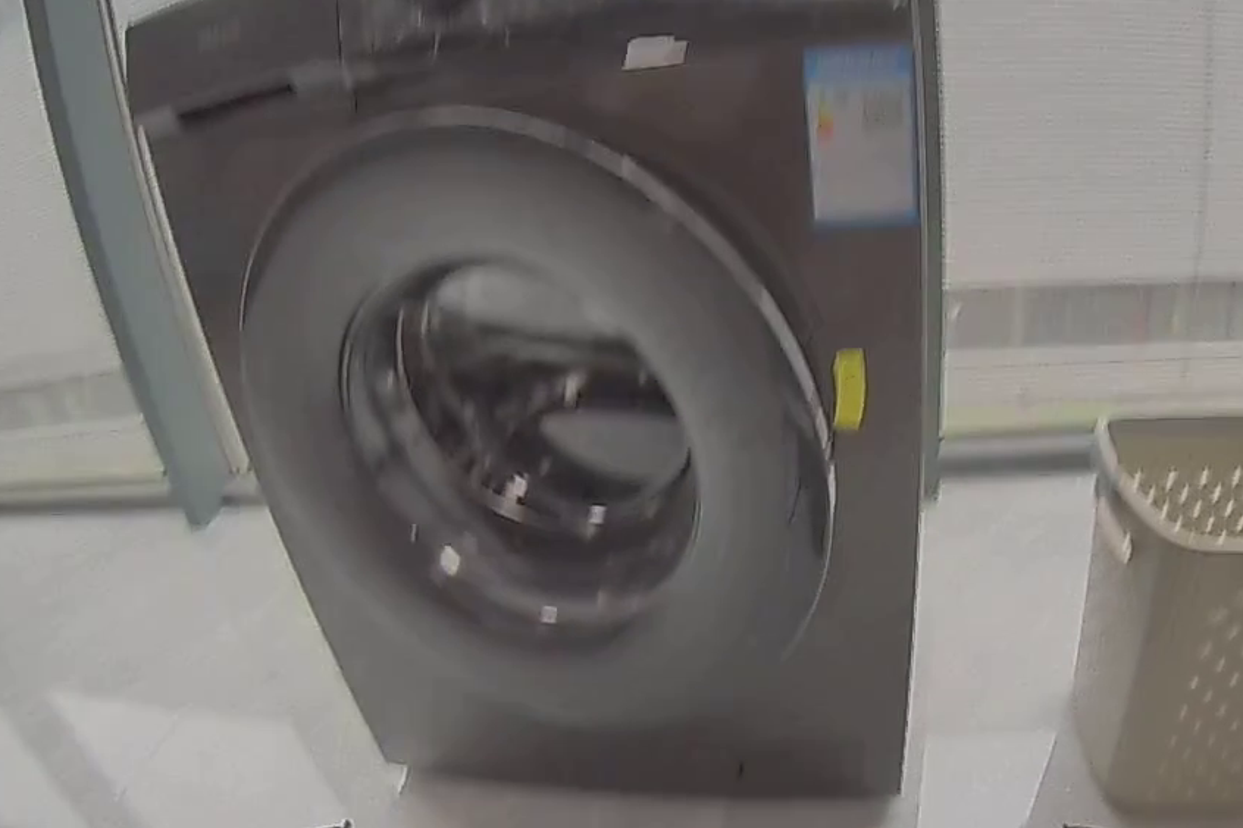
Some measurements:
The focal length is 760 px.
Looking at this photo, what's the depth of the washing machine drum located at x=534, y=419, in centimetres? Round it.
It's roughly 63 centimetres from the lens.
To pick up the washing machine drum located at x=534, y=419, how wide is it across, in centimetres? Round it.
That'd be about 53 centimetres.
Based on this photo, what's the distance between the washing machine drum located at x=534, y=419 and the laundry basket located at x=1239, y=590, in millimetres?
It comes to 599 millimetres.
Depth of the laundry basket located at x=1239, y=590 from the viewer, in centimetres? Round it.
I'd say 53 centimetres.
